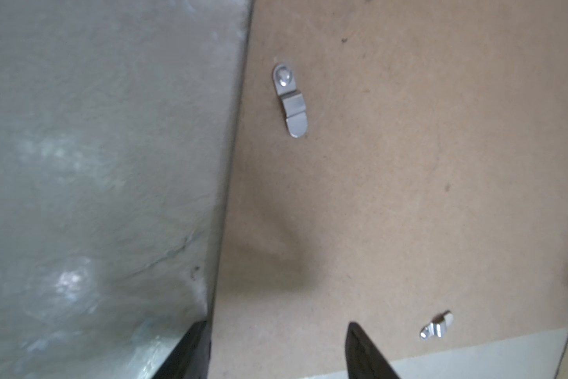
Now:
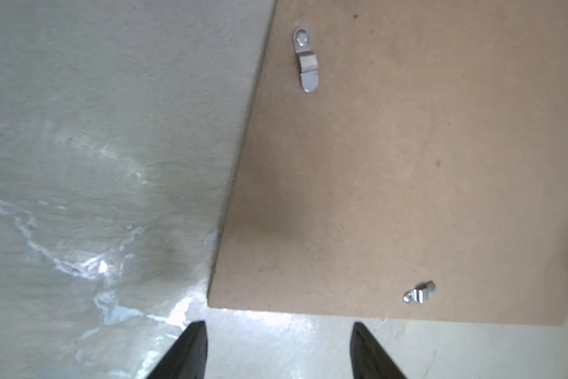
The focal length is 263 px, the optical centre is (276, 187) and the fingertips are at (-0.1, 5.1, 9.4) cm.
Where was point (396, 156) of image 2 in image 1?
[401, 189]
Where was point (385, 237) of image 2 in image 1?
[396, 277]
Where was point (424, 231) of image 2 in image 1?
[435, 261]
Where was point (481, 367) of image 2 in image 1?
out of view
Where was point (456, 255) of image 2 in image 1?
[471, 279]
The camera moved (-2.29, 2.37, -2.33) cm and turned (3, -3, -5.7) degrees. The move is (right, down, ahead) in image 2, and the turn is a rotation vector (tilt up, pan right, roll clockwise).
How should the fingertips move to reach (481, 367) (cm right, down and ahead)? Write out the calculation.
Same point in image 1: out of view, so can't triangulate
Depth by eye ≈ 20.3 cm
Right of the camera ≈ 15.9 cm
Down from the camera ≈ 13.0 cm
From the fingertips = (right, down, depth) - fingertips = (15.9, 13.0, 20.3) - (-0.1, 5.1, 9.4) = (16.0, 7.9, 10.9) cm
Between the fingers? no
